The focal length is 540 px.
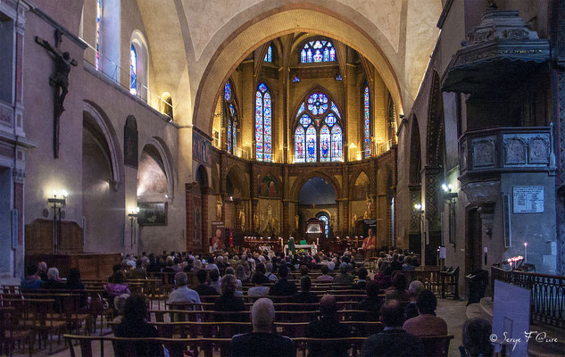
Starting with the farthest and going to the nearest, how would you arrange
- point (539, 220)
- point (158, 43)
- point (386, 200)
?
point (386, 200) > point (158, 43) > point (539, 220)

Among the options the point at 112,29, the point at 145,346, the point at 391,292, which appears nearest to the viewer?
the point at 145,346

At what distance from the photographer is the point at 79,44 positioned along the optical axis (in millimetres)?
16078

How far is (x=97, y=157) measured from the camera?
20.5m

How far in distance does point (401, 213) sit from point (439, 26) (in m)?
12.7

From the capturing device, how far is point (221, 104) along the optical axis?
3591 centimetres

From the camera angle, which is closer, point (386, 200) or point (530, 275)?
point (530, 275)

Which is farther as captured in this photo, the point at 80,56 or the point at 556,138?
the point at 80,56

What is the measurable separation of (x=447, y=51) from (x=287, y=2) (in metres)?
15.1

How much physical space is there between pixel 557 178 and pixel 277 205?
32.0 m

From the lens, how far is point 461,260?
13.8 metres

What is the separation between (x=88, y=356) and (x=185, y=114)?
22.3m

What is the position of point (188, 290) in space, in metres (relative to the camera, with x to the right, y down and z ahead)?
(-1.36, 1.63, 7.82)

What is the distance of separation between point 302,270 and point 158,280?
345cm

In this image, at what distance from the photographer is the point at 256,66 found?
128 feet

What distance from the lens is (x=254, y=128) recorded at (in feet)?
132

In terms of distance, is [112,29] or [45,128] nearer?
[45,128]

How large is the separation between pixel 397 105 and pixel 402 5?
517 centimetres

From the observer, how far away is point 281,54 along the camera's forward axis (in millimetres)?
40562

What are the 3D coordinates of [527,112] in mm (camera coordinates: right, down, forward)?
(4909, -1312, 10758)

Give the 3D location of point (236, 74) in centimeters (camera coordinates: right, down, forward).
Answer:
(-330, -753, 3894)

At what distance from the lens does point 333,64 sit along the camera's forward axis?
41406 mm

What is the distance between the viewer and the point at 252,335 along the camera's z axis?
384cm
